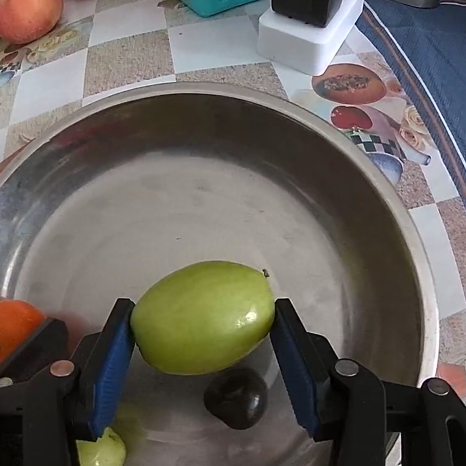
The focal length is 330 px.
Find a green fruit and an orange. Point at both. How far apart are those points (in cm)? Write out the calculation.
Green fruit: pixel (200, 319), depth: about 9.9 cm
Orange: pixel (9, 321), depth: about 12.4 cm
Gap in the image plane: about 8.8 cm
Depth gap = 12.4 - 9.9 = 2.5 cm
Total distance = sqrt(gap in the image plane^2 + depth gap^2) = sqrt(8.8^2 + 2.5^2) = 9.1 cm
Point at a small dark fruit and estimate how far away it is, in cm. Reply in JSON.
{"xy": [235, 395], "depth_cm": 12.1}
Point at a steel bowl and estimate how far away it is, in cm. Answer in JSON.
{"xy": [153, 181], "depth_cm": 17.1}
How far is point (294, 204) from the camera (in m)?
0.147
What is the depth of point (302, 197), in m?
0.144
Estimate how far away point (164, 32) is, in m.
0.219
